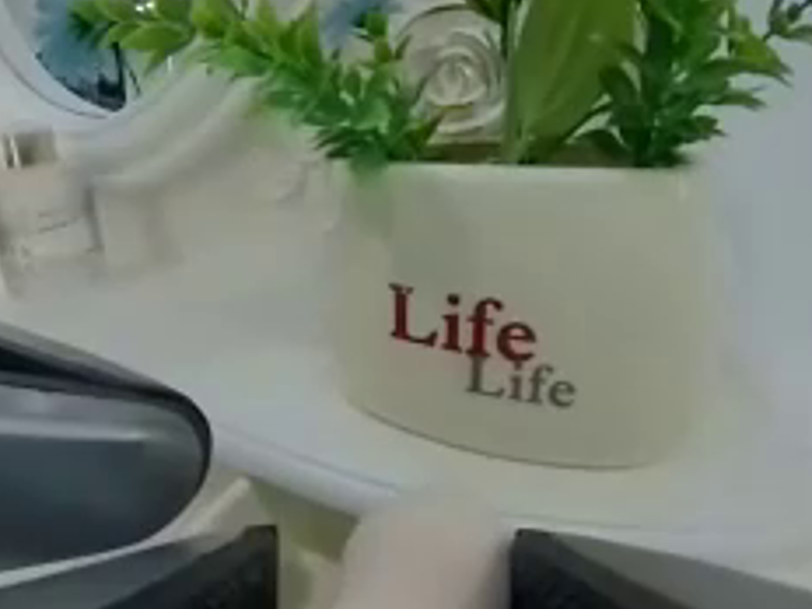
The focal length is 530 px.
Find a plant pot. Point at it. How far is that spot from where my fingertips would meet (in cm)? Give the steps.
Where the fingertips would meet: pixel (367, 536), depth ≈ 10.7 cm
Plant pot: pixel (516, 309), depth ≈ 12.2 cm
Ahead = object depth - fingertip depth = 12.2 - 10.7 = 1.5 cm
Right of the fingertips ≈ 3.4 cm
Down from the fingertips ≈ -4.8 cm
Straight-line distance = √(ahead² + right² + down²) = √(1.5² + 3.4² + (-4.8)²) = 6.1 cm
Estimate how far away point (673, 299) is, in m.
0.118
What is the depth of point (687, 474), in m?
0.128
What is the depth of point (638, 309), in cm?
11.7
